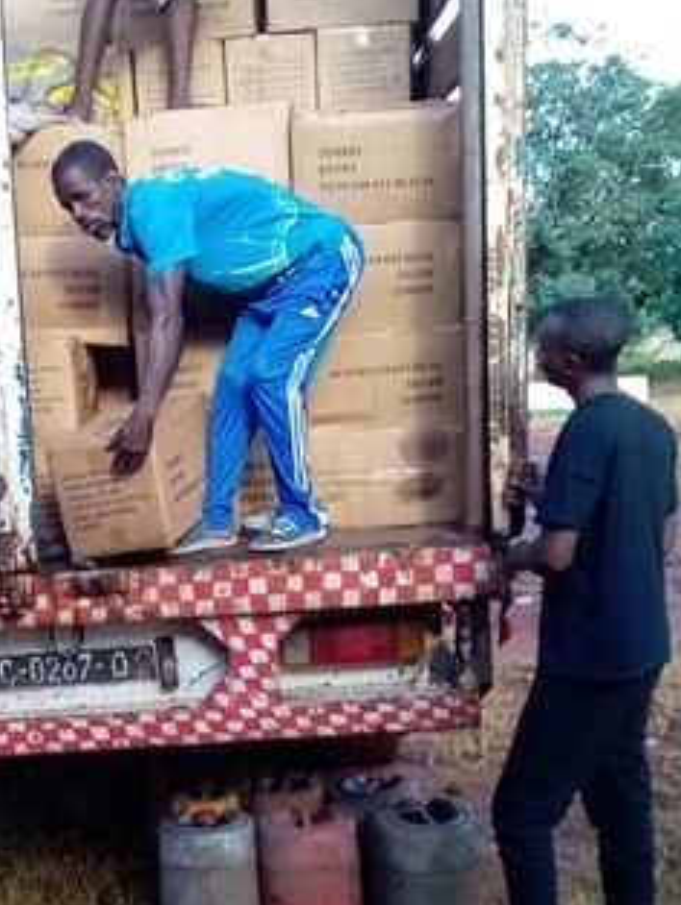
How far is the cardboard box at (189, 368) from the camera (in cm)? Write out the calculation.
Endpoints: (135, 361), (222, 360)
Real size ≈ 23.0 cm
Apparent size = √((222 - 135)² + (361 - 360)²) = 87 px
Focal length ≈ 1460 px
Distance from the camera = focal length × real size / apparent size = 1460 × 23.0 / 87 = 386.0 cm
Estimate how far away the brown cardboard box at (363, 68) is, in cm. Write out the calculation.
Endpoints: (316, 68), (412, 68)
Real size ≈ 27.8 cm
Apparent size = 412 - 316 = 96 px
Distance from the camera = focal length × real size / apparent size = 1460 × 27.8 / 96 = 422.8 cm
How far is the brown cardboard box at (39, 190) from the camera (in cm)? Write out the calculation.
Endpoints: (66, 121), (66, 235)
Real size ≈ 30.3 cm
Apparent size = 235 - 121 = 114 px
Distance from the camera = focal length × real size / apparent size = 1460 × 30.3 / 114 = 388.1 cm
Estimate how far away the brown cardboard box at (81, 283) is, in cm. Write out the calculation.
Endpoints: (21, 289), (129, 289)
Real size ≈ 29.1 cm
Apparent size = 129 - 21 = 108 px
Distance from the camera = focal length × real size / apparent size = 1460 × 29.1 / 108 = 393.4 cm
